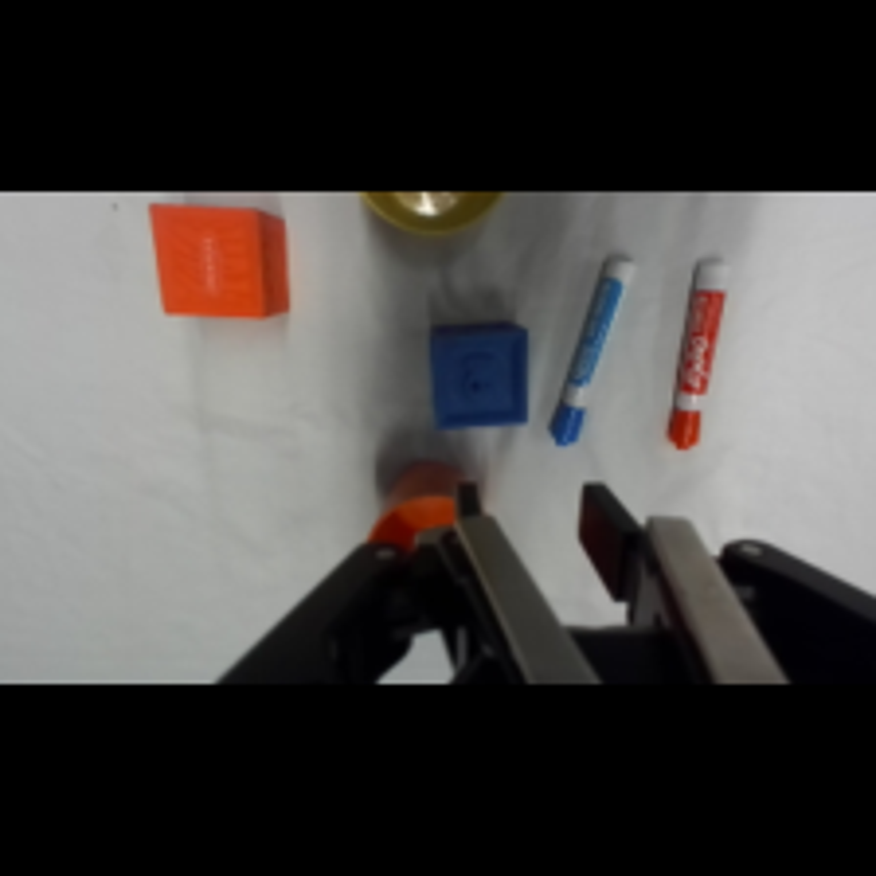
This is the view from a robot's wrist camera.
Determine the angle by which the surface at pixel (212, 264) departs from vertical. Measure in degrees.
around 88 degrees
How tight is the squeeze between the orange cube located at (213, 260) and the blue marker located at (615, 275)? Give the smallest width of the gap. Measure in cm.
around 19 centimetres
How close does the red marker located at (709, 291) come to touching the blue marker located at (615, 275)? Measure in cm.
around 4 centimetres
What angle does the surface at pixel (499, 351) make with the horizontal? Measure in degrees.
around 4 degrees
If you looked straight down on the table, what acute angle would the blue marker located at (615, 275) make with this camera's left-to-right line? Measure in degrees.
around 77 degrees
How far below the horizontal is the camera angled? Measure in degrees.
around 73 degrees
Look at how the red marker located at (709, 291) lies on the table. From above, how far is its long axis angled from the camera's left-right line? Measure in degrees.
around 88 degrees
